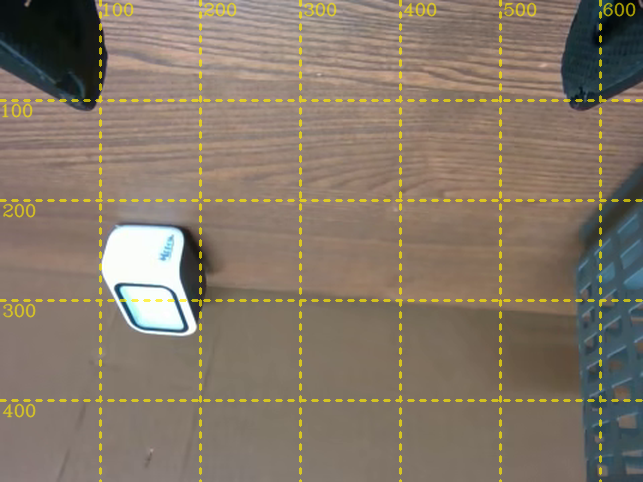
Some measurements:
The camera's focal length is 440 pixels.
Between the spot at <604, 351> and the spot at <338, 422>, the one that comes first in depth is the spot at <604, 351>.
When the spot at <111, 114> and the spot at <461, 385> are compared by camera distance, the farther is the spot at <461, 385>.
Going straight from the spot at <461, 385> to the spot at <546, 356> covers 5.1 inches.
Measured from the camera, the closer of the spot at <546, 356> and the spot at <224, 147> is the spot at <224, 147>.
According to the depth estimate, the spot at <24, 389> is 22.6 inches from the camera.
